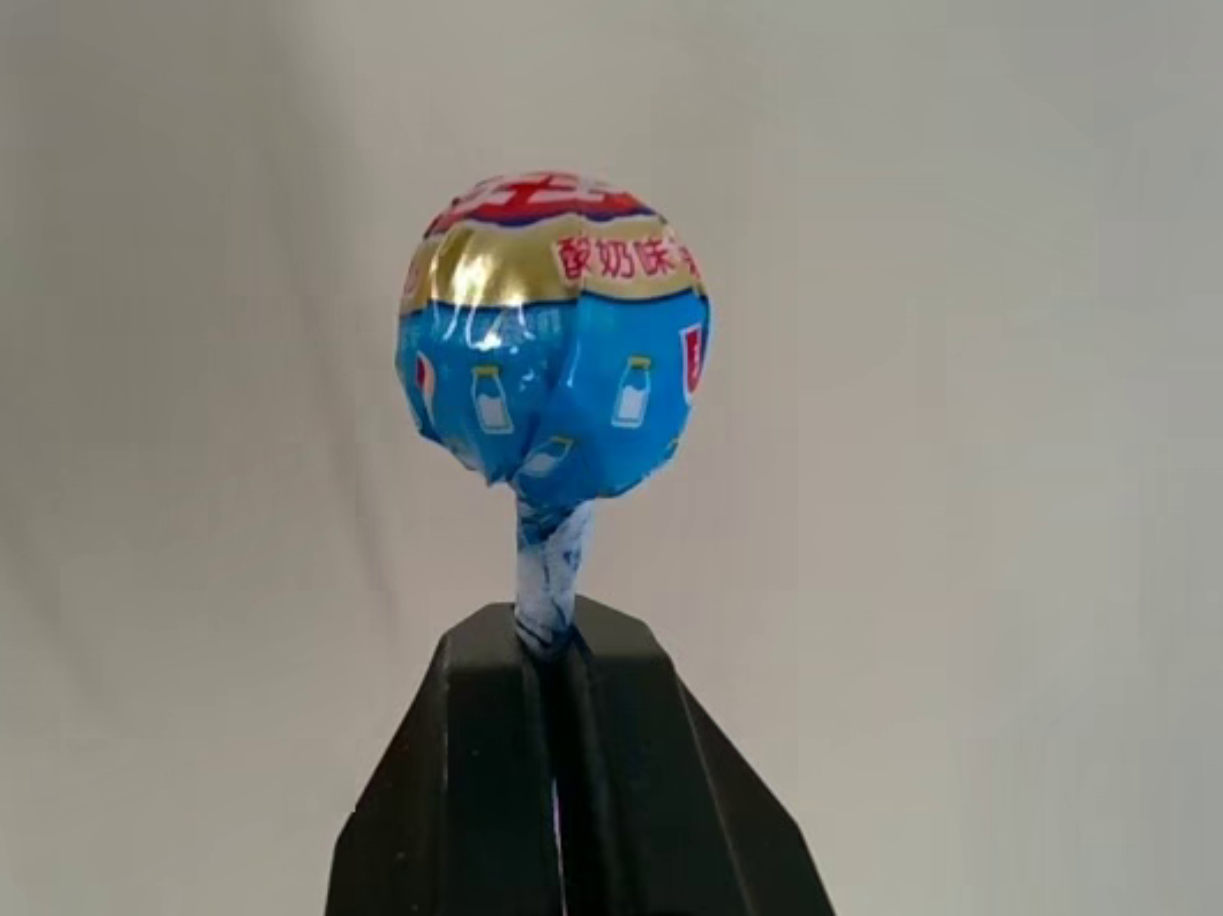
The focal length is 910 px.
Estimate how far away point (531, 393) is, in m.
0.075
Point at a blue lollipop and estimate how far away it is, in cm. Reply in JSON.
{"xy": [552, 351], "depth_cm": 7.5}
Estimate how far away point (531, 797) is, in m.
0.067
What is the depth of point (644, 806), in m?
0.066
